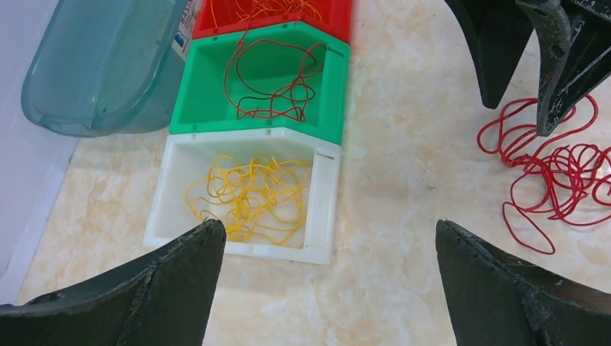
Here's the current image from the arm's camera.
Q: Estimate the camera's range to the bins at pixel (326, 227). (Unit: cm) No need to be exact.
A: The depth is 35cm.
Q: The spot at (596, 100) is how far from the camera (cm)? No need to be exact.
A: Depth: 32cm.
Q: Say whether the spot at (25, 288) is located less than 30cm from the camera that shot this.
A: No.
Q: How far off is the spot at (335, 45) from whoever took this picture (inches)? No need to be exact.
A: The camera is 16in from the spot at (335, 45).
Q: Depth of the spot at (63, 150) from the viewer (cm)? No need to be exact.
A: About 60cm.
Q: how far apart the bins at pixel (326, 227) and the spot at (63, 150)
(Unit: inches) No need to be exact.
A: About 19in, straight-line.
